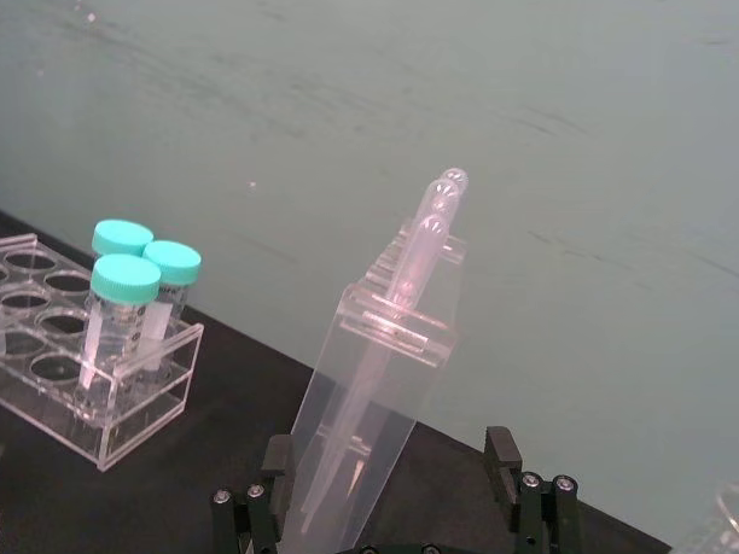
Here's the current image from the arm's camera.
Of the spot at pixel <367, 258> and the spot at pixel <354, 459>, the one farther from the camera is the spot at pixel <367, 258>.
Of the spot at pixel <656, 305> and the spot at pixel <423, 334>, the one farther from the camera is the spot at pixel <656, 305>.
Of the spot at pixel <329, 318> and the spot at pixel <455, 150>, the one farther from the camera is the spot at pixel <329, 318>.
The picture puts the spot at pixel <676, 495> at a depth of 65.1cm.
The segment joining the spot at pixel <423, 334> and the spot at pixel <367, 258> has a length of 51.2cm.
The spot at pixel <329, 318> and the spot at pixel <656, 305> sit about 44.3cm from each other.
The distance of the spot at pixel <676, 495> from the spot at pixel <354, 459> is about 67.1cm.
